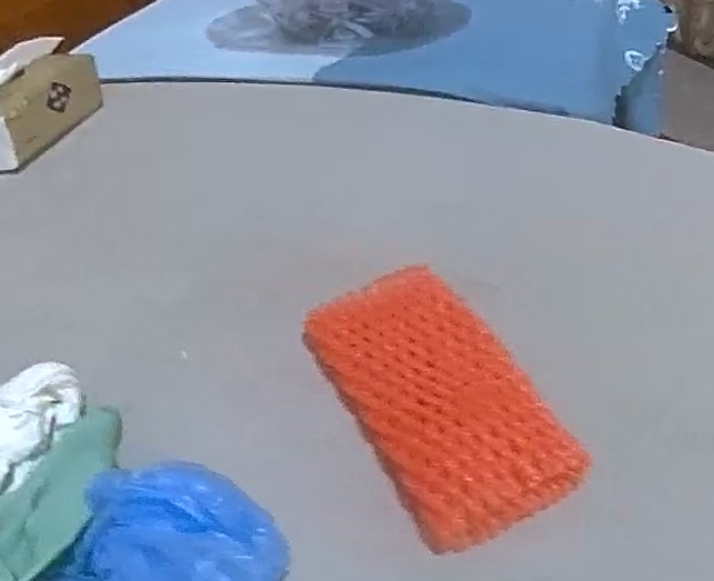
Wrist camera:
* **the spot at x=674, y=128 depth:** 1.55 metres
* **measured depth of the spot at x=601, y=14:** 0.70 metres
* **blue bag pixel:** x=181, y=568
